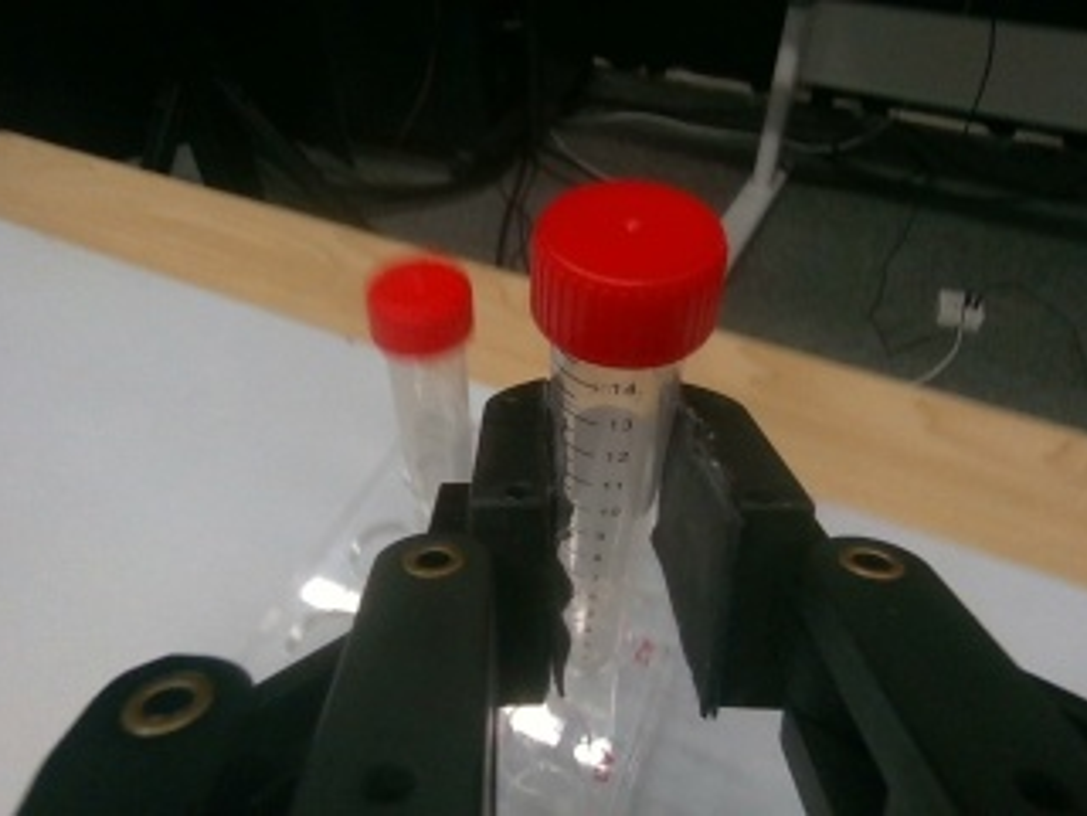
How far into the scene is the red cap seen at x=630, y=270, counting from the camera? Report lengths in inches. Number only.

2.5

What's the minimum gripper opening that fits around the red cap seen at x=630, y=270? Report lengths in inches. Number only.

0.7

